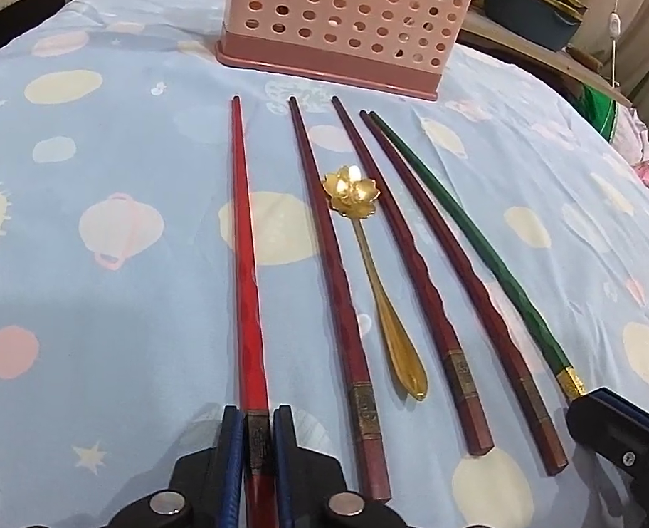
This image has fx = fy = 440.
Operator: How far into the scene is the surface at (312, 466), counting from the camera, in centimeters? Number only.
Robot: 9.2
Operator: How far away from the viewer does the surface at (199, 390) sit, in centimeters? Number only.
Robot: 12.5
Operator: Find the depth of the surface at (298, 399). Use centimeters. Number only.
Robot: 13.3
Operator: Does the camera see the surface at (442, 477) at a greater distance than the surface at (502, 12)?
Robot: no
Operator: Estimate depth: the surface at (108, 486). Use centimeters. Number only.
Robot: 9.7
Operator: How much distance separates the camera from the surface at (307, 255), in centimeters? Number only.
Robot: 17.7
